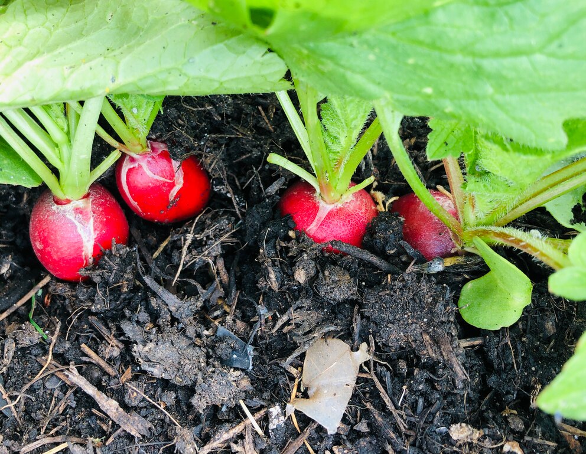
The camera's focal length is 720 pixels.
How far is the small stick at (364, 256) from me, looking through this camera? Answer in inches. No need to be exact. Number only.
9
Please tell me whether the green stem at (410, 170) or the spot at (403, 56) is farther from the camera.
green stem at (410, 170)
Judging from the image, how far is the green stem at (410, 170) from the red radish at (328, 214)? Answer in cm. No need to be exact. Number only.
4
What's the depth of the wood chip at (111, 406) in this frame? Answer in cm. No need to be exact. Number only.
21
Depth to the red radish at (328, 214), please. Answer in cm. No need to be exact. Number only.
23
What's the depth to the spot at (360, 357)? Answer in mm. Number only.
215
